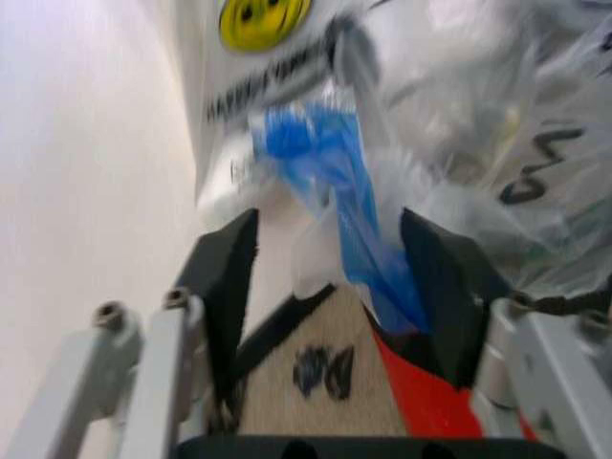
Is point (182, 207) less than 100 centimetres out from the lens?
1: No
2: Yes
2

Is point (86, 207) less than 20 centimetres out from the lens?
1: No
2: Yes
1

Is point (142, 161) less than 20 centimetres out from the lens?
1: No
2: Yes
1

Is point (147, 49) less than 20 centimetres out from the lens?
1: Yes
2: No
2

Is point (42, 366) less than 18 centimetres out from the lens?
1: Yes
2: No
2

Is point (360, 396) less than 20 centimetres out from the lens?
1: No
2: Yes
1

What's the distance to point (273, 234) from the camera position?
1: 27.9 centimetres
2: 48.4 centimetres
2

